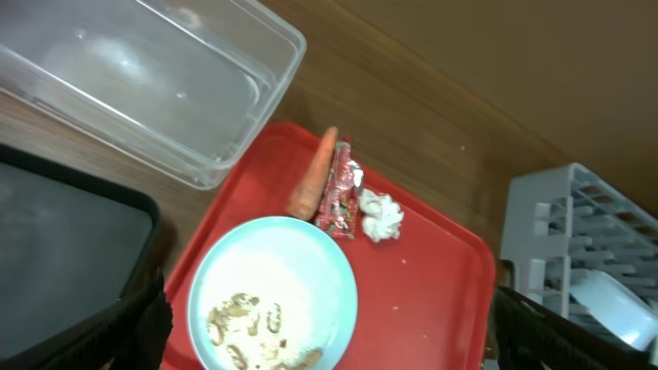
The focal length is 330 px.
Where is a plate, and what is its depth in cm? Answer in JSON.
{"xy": [278, 257], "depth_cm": 38.3}
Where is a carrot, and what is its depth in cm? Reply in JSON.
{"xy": [306, 194], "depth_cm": 38.8}
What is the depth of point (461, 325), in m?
0.467
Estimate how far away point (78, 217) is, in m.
0.319
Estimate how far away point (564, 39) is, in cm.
49.3
